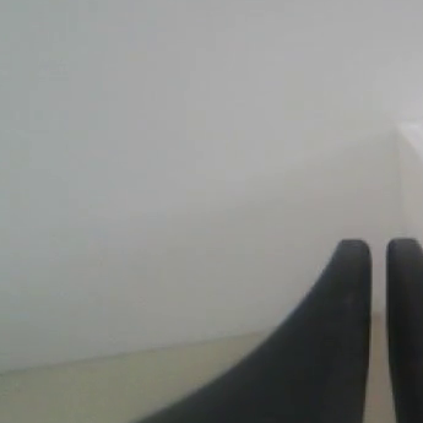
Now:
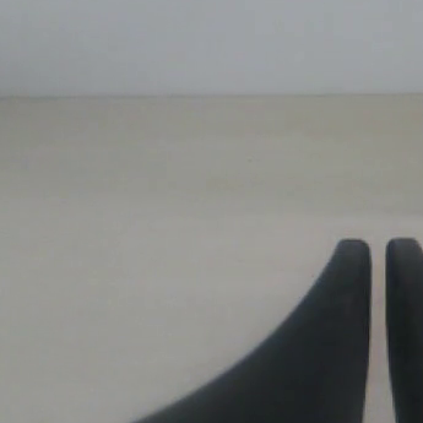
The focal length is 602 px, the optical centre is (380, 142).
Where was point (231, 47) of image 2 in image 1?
[206, 295]
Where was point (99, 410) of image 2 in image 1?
out of view
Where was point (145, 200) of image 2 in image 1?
out of view
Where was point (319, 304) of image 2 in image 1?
on the gripper
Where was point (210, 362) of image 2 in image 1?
out of view
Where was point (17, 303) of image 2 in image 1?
out of view
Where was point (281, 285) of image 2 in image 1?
out of view
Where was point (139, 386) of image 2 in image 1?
out of view
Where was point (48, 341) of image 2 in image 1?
out of view
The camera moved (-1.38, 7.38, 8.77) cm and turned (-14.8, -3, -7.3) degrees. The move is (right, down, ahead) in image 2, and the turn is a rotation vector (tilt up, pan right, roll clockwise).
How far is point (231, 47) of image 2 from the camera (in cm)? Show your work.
Same point in image 1: (206, 295)
Lens distortion: small
With the camera's turn undone = (206, 295) rotated by (14.8, 3, 7.3) degrees = (236, 115)
Shift in y = 115 − 47 = 68 px
Pixels from centre = 115 − 142 = -27 px
Depth = (focal length × move down − pixels from centre × move ahead) ÷ shift = (602 × 7.38 − (-27) × 8.77) ÷ 68 = (4442.76 − (-236.79)) ÷ 68 = 4679.55 ÷ 68 = 68.8 cm
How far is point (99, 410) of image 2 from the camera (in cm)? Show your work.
Same point in image 1: out of view, so can't triangulate
Depth by eye ≈ 33.2 cm
